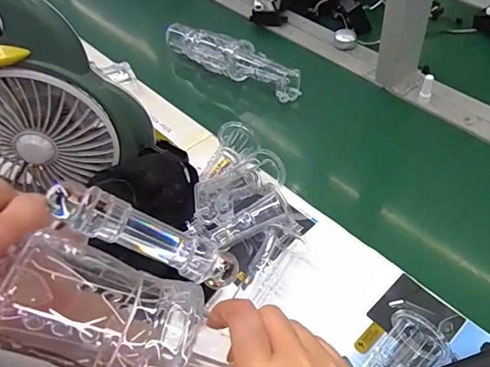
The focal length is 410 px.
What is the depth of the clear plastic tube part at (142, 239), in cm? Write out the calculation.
Edges: (47, 191), (235, 279)
Physical size ≈ 10.2 cm
Size in pixels = sqrt((235 - 47)^2 + (279 - 191)^2) = 208 px
Depth = focal length * physical size / size in pixels = 410 * 10.2 / 208 = 20.1 cm
